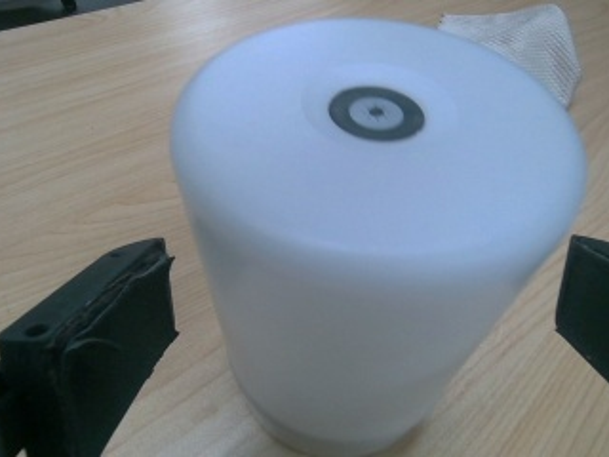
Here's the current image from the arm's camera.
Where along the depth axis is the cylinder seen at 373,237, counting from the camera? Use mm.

~71 millimeters

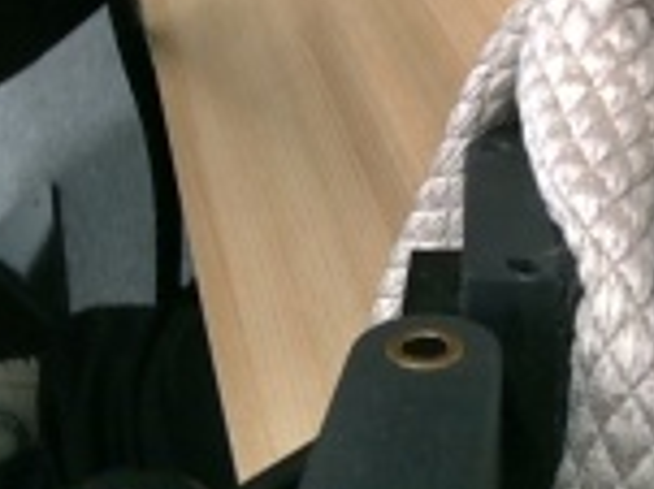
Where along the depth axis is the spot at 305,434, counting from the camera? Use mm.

~209 millimeters

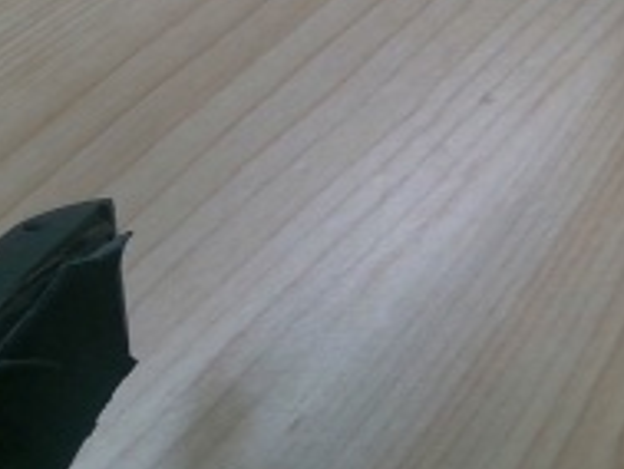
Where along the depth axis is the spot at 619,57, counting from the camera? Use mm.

~160 millimeters

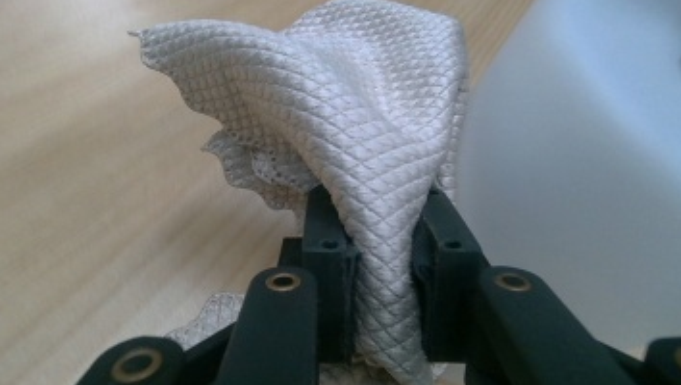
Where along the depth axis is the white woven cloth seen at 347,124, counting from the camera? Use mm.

~84 millimeters

